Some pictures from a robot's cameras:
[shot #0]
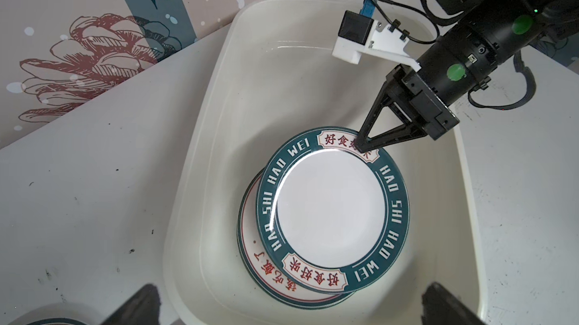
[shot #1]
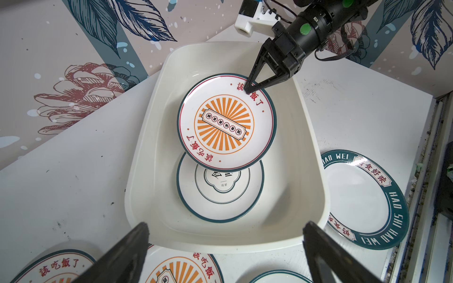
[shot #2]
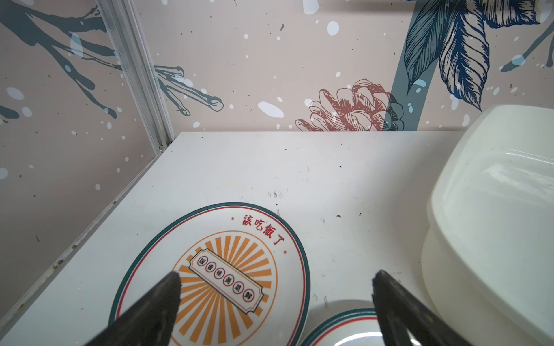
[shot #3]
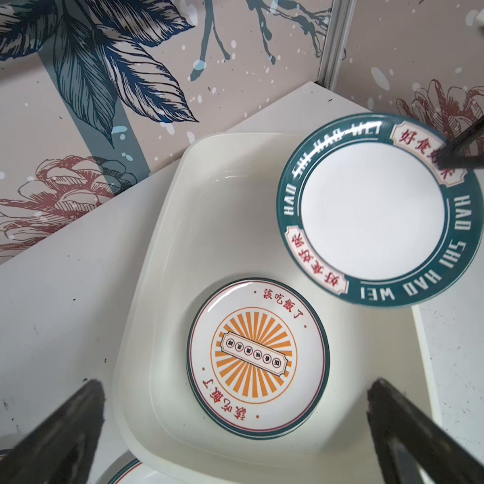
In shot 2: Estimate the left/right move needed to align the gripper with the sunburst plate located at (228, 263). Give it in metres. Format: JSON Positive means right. {"right_m": -0.05}
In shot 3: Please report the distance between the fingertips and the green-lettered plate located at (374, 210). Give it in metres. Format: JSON {"answer_m": 0.24}
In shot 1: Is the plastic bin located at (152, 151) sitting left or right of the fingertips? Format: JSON {"answer": "left"}
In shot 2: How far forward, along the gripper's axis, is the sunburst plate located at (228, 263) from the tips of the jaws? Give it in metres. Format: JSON {"answer_m": 0.09}
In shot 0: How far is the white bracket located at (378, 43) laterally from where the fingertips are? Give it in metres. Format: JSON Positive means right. {"right_m": 0.10}
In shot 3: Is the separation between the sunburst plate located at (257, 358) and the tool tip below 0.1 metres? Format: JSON {"answer": false}
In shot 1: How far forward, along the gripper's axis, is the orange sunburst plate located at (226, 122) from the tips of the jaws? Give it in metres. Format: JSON {"answer_m": 0.22}
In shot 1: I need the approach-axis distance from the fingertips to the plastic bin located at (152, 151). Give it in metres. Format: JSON {"answer_m": 0.22}
